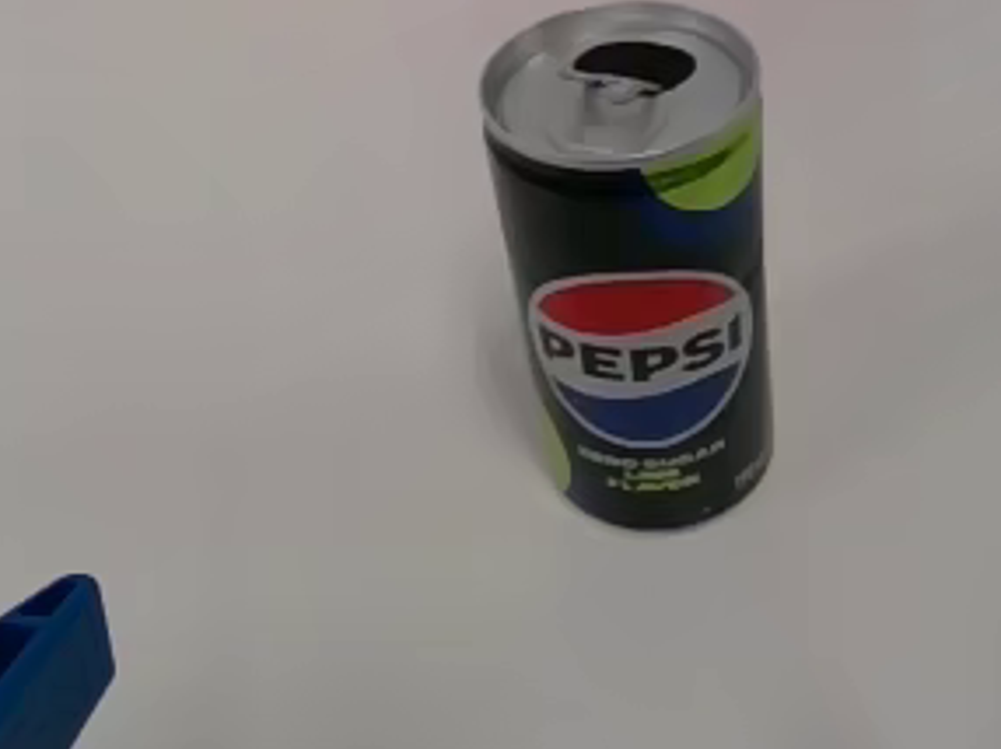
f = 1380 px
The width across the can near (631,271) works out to 5 centimeters.
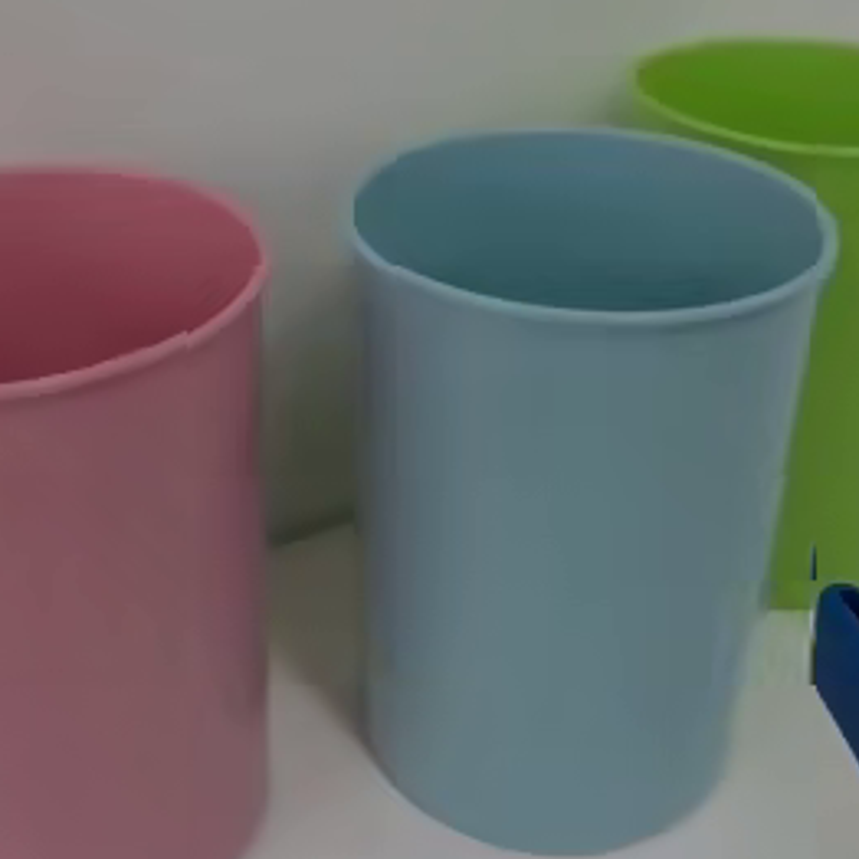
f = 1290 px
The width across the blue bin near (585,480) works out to 14 centimeters.
